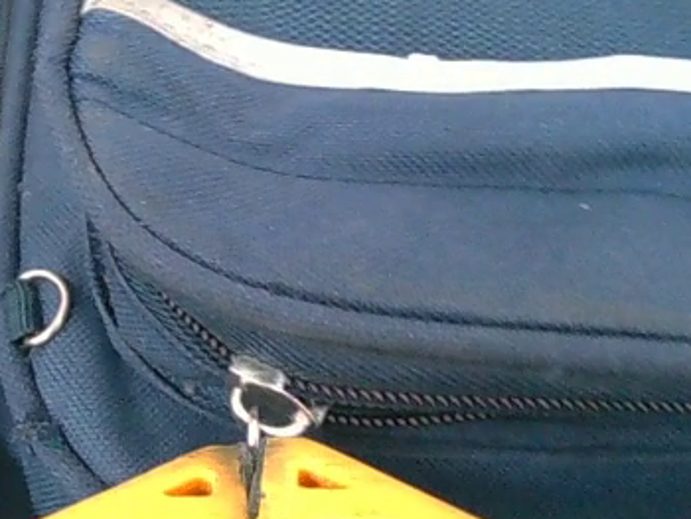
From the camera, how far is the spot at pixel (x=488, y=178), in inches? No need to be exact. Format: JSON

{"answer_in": 5}

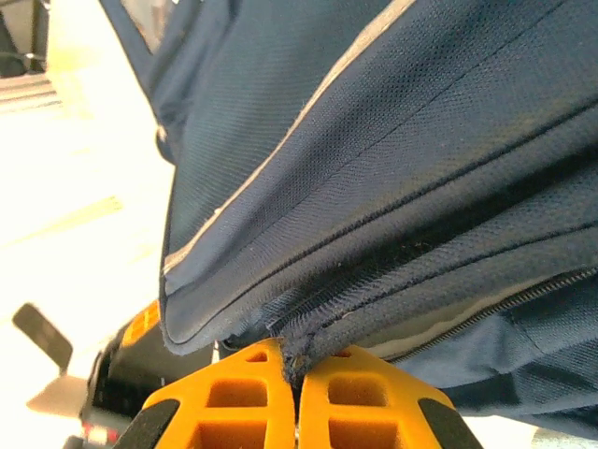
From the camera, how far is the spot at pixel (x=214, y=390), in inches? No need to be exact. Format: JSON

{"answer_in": 3}

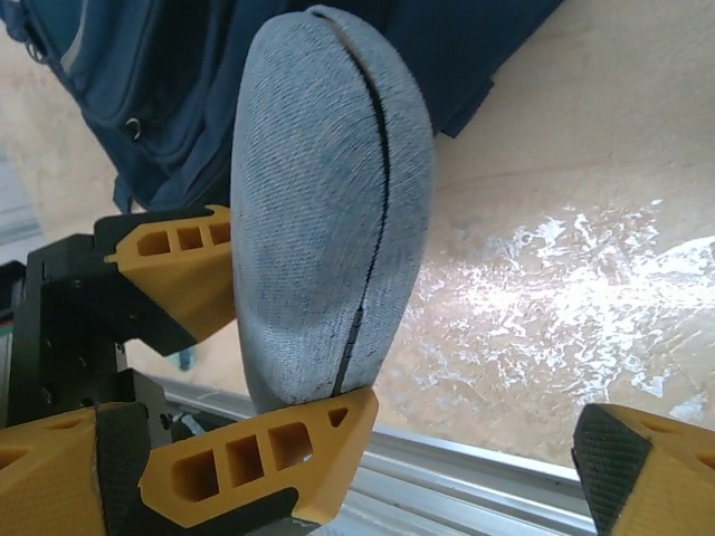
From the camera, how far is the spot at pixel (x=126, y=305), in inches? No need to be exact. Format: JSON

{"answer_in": 5}

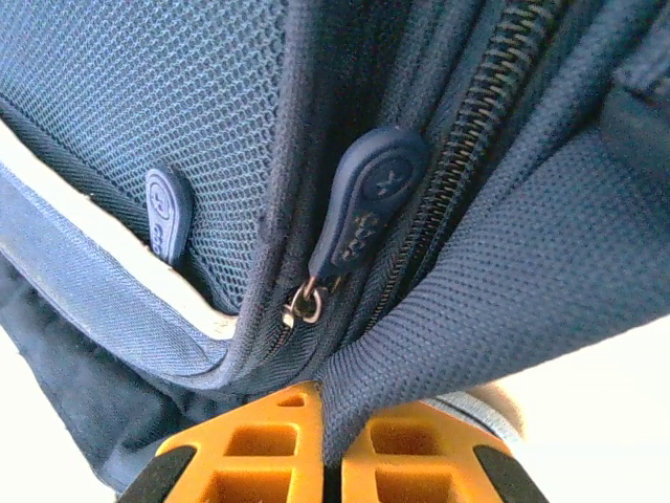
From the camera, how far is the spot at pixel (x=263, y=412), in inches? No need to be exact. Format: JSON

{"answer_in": 3}

